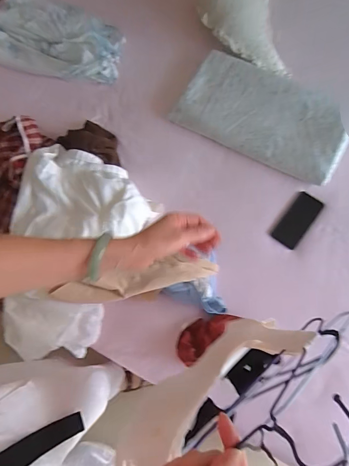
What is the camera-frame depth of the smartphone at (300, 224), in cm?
85.6
